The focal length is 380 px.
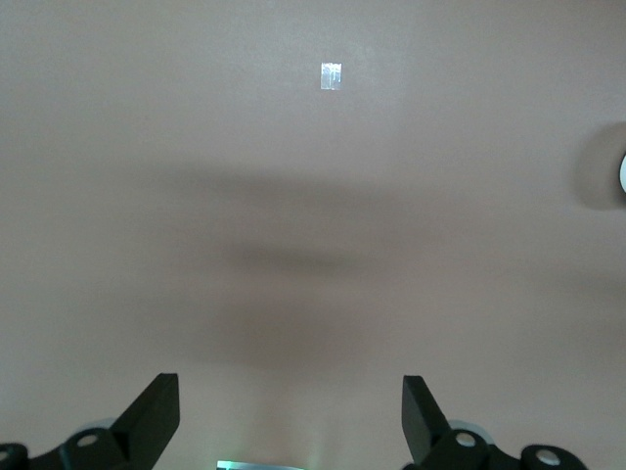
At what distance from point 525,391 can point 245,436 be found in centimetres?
46.5

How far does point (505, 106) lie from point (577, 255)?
24.2cm

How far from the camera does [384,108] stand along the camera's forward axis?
46.3 cm

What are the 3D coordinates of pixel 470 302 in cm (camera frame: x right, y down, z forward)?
(22.7, 9.2, 55.5)

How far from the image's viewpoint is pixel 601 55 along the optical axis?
45.2cm

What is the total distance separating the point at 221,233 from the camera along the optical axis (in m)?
0.514

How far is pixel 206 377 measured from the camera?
58.9 centimetres

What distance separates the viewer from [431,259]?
0.533 meters

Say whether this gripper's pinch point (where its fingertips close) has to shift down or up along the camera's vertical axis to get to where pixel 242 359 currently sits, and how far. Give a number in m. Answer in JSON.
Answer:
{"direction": "down", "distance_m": 0.122}

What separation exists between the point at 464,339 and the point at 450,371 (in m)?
0.060

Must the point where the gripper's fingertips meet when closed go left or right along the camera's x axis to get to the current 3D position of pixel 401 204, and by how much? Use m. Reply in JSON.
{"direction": "right", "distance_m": 0.124}

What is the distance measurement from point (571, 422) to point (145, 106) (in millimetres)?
809

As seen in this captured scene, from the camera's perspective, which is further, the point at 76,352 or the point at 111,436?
the point at 76,352

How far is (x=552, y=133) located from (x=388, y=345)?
0.365m

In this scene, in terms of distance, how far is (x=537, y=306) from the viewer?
55.9cm

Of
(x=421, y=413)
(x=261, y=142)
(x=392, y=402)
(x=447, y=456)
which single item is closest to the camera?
(x=447, y=456)

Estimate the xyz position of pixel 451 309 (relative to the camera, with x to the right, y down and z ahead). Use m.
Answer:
(0.200, 0.104, 0.558)

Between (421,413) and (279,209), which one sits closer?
(421,413)

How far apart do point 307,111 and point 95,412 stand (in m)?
0.576

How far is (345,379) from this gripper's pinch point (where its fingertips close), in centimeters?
46.1

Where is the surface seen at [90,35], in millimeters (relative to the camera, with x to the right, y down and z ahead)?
(-259, -234, 432)

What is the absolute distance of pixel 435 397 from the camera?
23.91 inches

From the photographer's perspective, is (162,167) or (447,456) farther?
(162,167)

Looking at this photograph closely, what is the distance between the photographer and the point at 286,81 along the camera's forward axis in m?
0.451

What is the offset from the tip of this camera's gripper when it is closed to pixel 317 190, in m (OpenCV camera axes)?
(0.012, -0.126, 0.333)

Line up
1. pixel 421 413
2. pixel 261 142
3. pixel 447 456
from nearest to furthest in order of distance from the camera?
1. pixel 447 456
2. pixel 421 413
3. pixel 261 142

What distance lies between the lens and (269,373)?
23.16 inches
